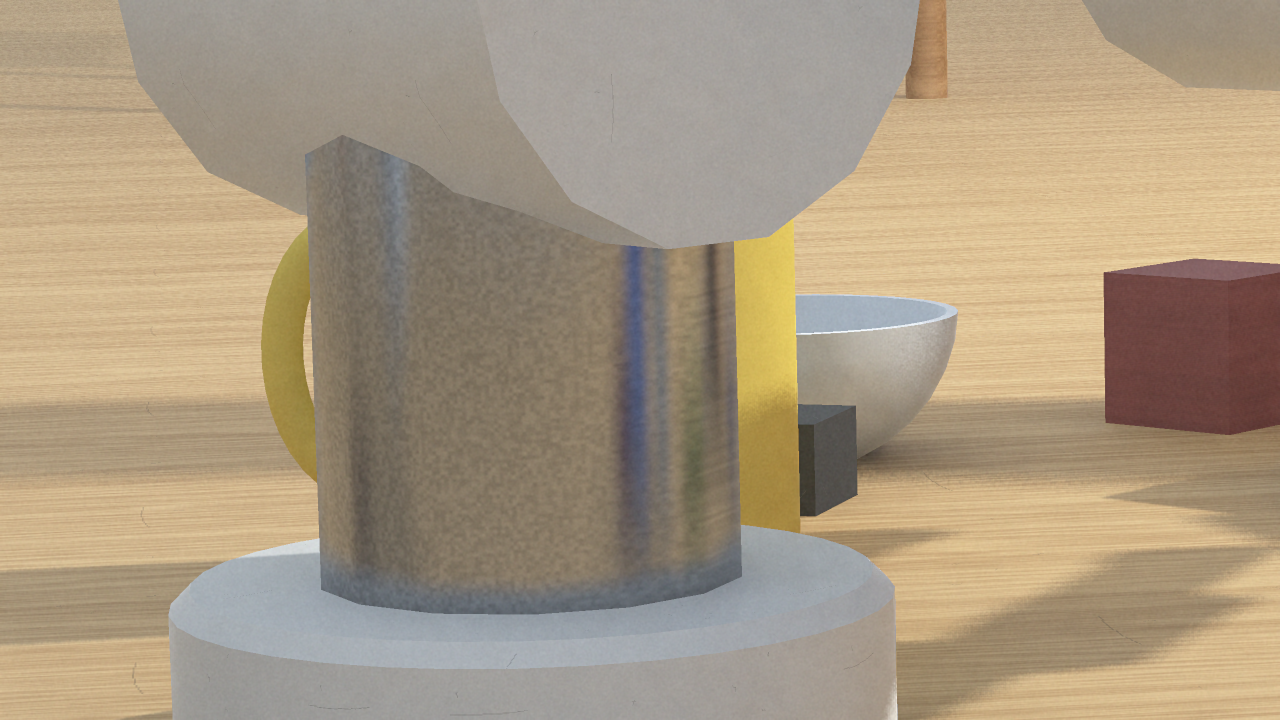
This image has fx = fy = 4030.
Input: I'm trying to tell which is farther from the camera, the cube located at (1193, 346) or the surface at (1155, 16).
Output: The cube located at (1193, 346)
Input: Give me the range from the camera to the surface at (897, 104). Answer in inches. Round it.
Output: 104 inches
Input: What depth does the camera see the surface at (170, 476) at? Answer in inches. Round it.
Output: 44 inches
